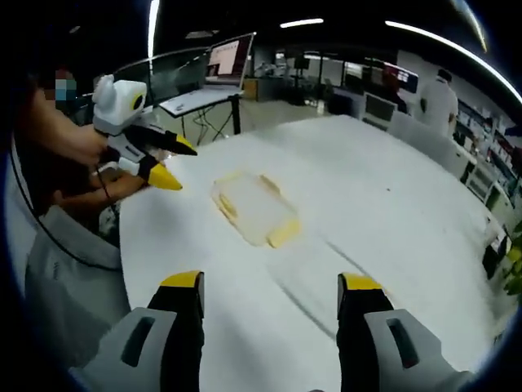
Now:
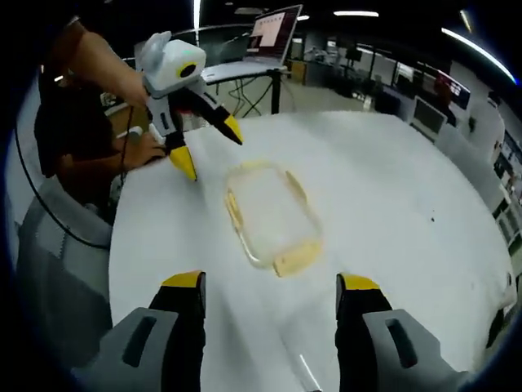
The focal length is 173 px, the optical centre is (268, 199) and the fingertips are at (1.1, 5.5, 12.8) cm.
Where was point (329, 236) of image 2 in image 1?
[305, 216]
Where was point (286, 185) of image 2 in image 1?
[263, 185]
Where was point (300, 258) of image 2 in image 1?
[286, 235]
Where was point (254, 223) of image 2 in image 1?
[244, 216]
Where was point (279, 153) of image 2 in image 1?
[251, 164]
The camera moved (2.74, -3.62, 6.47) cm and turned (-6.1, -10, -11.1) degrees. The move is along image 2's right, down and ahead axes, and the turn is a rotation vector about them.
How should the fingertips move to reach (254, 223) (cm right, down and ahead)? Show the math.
Same point in image 1: (244, 216)
Lens distortion: small
Without the rotation = (244, 216) rotated by (6.1, 10, 11.1) degrees = (273, 196)
Parallax in y = 196 - 223 = -27 px
Pixels from centre = 196 - 199 = -3 px
Depth = (focal length × move down - pixels from centre × move ahead) / parallax = (173 × (-3.62) - (-3) × 6.47) / (-27) = (-626.26 - (-19.41)) / (-27) = -606.85 / (-27) = 22.5 cm
Right of the camera = (x - centre x) × depth / focal length = (254 - 268) × 22.5 / 173 = -1.8 cm
Down from the camera = (y - centre y) × depth / focal length = (223 - 199) × 22.5 / 173 = 3.1 cm
From the fingertips = (right, down, depth) - fingertips = (-1.8, 3.1, 22.5) - (1.1, 5.5, 12.8) = (-2.9, -2.4, 9.7) cm
Would closing now pinch that exact spot? no
